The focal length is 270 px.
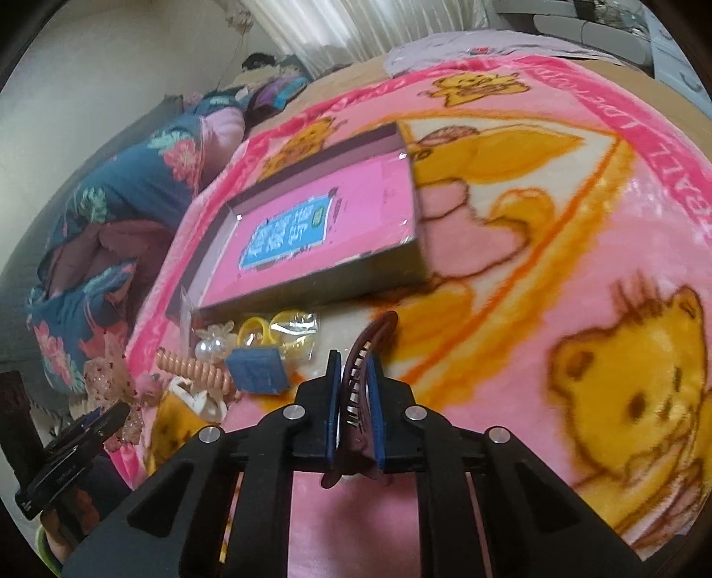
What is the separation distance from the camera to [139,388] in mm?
237

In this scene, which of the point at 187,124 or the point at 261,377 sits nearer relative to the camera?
the point at 261,377

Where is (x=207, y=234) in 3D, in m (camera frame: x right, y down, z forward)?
(-0.222, -0.087, 0.367)

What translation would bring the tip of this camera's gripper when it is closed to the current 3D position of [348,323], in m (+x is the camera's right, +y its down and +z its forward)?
(-0.005, -0.014, 0.067)

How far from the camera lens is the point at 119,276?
44.4 centimetres

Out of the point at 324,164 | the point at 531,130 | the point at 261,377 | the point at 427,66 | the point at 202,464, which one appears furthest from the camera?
the point at 427,66

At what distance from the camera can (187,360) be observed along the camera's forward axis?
0.18 metres

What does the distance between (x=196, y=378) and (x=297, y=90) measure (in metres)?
1.54

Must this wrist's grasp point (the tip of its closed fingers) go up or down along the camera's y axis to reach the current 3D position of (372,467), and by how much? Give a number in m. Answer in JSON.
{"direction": "down", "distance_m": 0.027}

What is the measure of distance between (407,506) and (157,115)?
230.0cm

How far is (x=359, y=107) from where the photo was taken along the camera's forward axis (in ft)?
1.67

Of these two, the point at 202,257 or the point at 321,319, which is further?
the point at 202,257

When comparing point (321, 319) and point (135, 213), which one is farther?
point (135, 213)

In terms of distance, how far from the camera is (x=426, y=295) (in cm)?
18.3

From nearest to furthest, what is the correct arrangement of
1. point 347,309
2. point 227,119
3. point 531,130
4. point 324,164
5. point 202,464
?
point 202,464 → point 347,309 → point 531,130 → point 324,164 → point 227,119

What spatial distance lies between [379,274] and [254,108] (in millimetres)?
1305

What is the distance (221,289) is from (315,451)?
29.4 cm

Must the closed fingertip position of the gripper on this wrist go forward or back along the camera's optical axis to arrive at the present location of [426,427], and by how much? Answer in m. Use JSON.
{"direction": "back", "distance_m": 0.059}

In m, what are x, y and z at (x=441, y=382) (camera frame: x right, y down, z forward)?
(0.049, 0.050, 0.141)

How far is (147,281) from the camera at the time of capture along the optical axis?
1.864 feet

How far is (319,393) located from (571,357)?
132 millimetres

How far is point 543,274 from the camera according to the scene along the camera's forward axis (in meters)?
0.15

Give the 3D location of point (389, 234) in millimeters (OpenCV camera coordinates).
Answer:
(31, -49, 228)

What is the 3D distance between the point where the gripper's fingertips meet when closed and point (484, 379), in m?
0.07

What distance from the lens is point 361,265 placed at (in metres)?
0.18

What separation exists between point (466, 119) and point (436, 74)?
30.6cm

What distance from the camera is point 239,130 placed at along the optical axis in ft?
2.73
